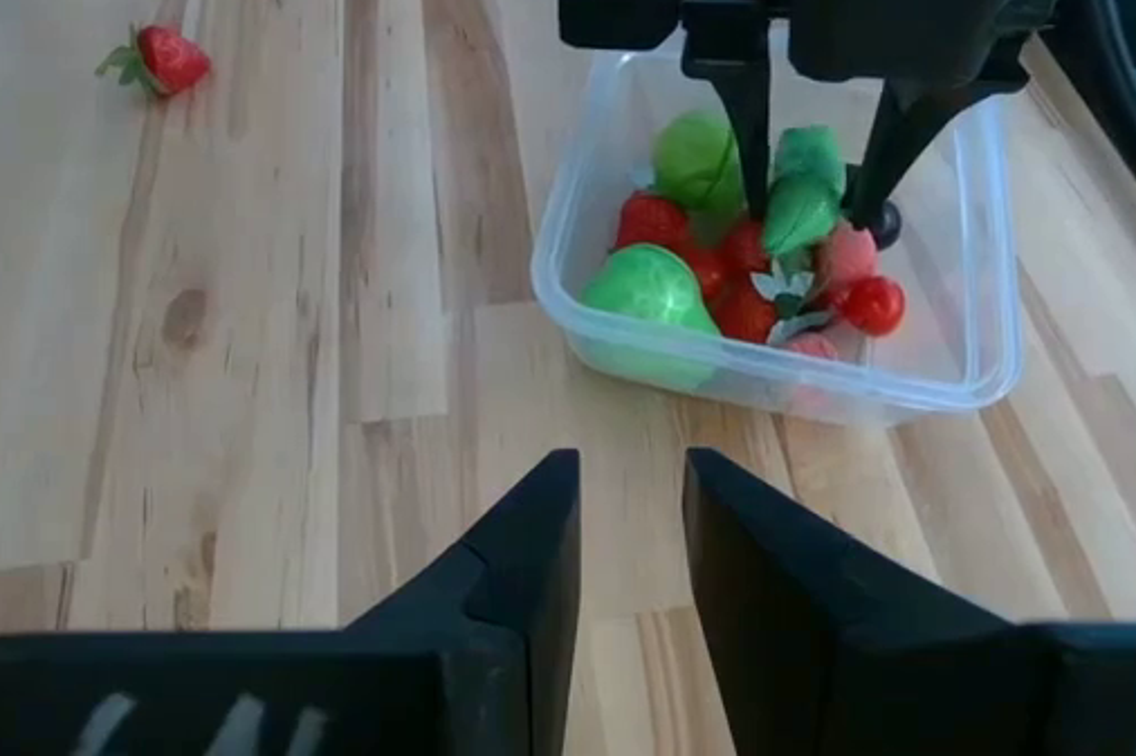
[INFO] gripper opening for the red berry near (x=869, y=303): 0.024 m
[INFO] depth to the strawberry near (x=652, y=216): 0.320 m
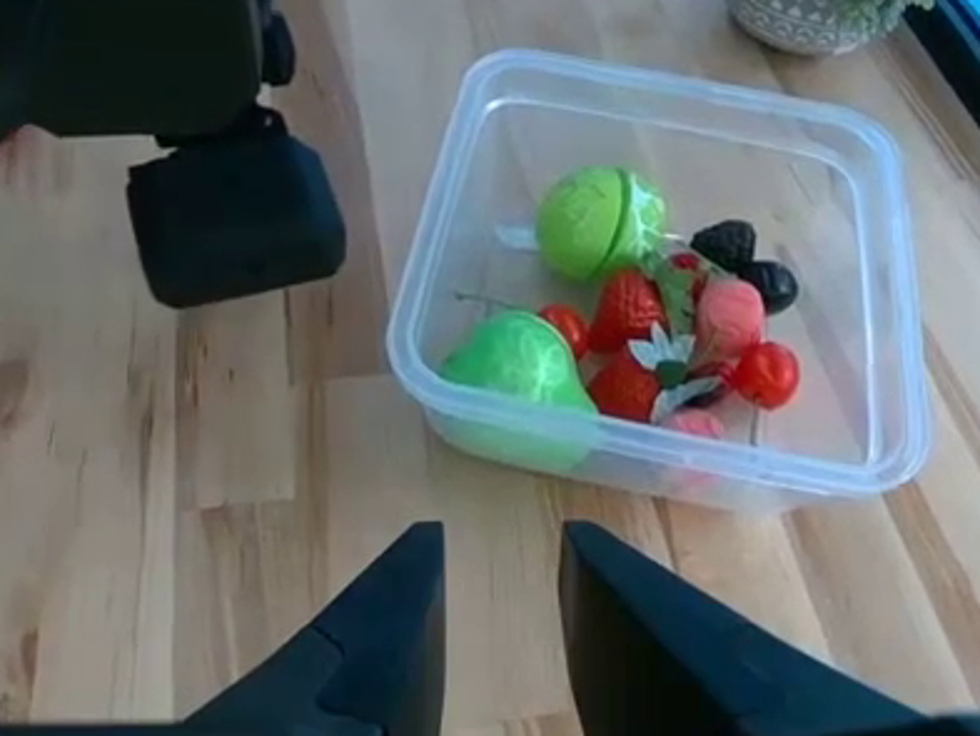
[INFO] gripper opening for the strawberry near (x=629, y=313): 0.026 m
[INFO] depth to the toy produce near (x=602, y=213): 0.319 m
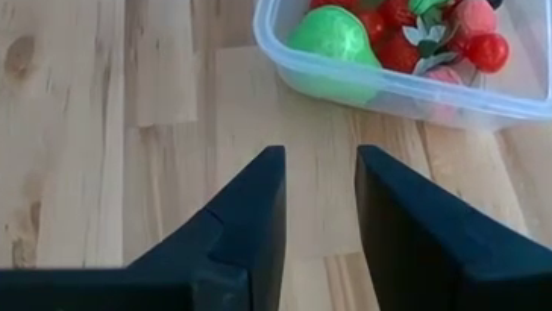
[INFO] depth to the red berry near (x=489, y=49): 0.304 m
